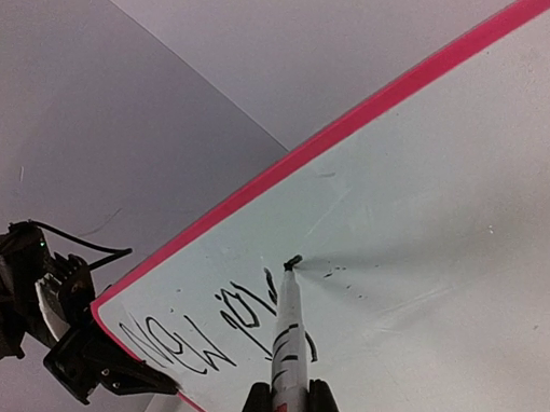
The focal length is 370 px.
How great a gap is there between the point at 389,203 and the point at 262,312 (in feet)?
0.281

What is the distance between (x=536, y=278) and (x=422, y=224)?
0.052 meters

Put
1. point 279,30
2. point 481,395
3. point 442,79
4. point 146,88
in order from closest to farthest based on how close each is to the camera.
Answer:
1. point 442,79
2. point 481,395
3. point 279,30
4. point 146,88

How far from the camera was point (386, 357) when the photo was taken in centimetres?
16.1

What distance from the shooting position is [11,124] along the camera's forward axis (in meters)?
0.573

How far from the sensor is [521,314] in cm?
12.3

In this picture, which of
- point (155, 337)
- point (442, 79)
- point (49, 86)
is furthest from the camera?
point (49, 86)

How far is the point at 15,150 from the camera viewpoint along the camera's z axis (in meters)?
0.581

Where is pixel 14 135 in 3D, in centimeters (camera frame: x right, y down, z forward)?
(-49.3, -13.3, 57.8)

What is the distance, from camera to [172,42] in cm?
70.3

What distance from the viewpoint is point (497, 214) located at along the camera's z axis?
106mm

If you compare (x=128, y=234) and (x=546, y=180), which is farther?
(x=128, y=234)

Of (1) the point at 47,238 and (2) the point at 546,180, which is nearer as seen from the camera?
(2) the point at 546,180

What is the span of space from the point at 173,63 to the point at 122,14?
6.23 inches

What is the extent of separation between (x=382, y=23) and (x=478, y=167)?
38.0 cm

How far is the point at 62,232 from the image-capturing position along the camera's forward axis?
0.634 meters

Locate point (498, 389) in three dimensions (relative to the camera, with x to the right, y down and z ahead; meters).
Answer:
(0.114, 0.095, 0.151)

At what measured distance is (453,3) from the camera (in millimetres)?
323

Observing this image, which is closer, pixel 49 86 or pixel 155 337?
pixel 155 337

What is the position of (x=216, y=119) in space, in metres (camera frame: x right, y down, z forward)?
(-0.129, -0.190, 0.795)

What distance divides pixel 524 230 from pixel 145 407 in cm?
81.7

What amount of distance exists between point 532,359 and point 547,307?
0.118ft

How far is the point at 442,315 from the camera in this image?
136 millimetres
